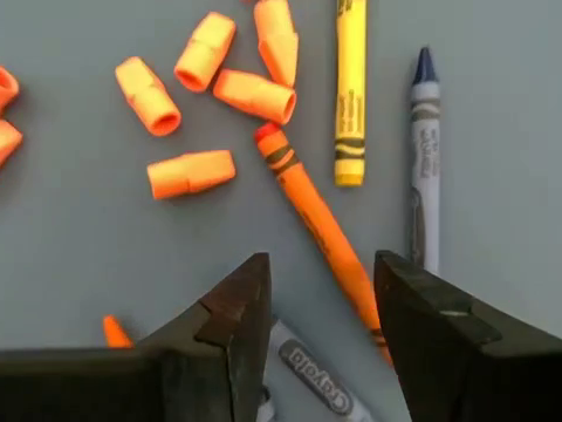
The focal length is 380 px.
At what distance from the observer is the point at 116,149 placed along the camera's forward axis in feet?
0.378

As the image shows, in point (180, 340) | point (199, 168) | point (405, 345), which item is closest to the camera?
point (180, 340)

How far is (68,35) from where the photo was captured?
0.374ft

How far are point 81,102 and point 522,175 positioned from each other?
140 millimetres

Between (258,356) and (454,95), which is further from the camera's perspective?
(454,95)

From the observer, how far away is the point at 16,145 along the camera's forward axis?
0.113 meters

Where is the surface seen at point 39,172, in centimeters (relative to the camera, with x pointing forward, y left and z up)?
(11.4, 7.2, 1.1)

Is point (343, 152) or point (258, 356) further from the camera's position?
point (343, 152)

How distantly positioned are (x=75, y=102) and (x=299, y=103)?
0.221 ft

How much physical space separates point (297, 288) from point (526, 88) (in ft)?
0.321

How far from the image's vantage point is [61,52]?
11.4cm

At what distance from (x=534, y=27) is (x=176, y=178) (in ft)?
0.404

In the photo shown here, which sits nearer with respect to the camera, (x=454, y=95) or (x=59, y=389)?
(x=59, y=389)

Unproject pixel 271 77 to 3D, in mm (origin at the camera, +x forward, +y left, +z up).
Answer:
(117, 3, 41)

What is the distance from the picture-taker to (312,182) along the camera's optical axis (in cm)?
11.8

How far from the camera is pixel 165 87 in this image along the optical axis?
116mm

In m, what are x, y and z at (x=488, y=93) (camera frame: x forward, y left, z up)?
(0.121, -0.067, 0.038)

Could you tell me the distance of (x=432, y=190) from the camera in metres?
0.114

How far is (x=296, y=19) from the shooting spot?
0.118m

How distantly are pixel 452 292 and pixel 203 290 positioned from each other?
0.233 feet

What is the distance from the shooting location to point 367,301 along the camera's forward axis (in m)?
0.115

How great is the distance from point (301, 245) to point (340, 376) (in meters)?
0.043

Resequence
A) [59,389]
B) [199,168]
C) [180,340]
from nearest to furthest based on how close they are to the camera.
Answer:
[59,389] < [180,340] < [199,168]
